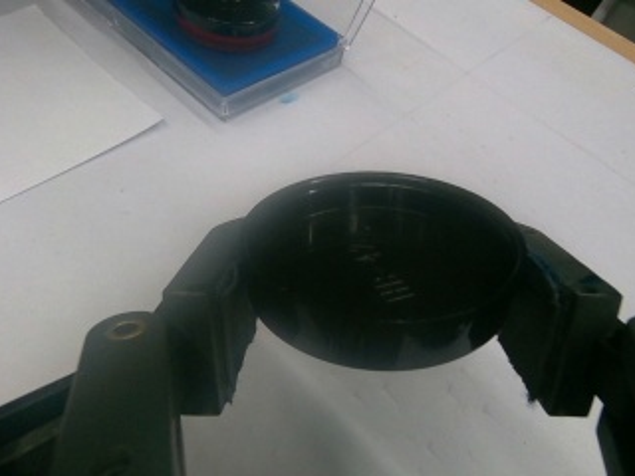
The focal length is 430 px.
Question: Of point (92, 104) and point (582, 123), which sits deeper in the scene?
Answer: point (582, 123)

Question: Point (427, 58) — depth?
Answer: ~27.2 centimetres

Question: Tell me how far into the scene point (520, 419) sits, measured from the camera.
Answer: ~14.9 centimetres

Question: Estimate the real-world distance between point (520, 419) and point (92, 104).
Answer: ~21.8 centimetres

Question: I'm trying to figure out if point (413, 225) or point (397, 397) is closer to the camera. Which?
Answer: point (413, 225)

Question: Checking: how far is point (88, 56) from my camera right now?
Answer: ~21.3 centimetres

